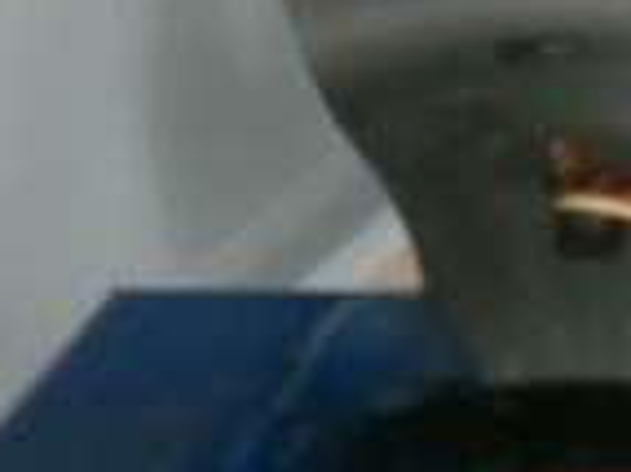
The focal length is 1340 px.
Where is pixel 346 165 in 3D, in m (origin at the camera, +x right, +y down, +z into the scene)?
(0.004, -0.009, 0.165)

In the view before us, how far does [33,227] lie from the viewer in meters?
0.170

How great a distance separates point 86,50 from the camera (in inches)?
6.83

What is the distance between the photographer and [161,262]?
0.546 ft

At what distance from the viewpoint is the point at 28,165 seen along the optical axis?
0.172 m

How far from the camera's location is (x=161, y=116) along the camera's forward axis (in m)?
0.170

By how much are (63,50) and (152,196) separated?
23 millimetres

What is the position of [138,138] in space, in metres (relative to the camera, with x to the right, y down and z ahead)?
(-0.022, -0.012, 0.170)

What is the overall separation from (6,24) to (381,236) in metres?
0.056

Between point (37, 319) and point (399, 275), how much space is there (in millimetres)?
44

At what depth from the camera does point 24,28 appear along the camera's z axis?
176 millimetres

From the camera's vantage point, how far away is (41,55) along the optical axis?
0.572ft

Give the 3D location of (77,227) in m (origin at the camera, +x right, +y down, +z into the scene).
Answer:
(-0.029, -0.001, 0.169)

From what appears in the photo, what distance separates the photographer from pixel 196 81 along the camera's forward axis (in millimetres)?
170

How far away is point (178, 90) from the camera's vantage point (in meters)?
0.170
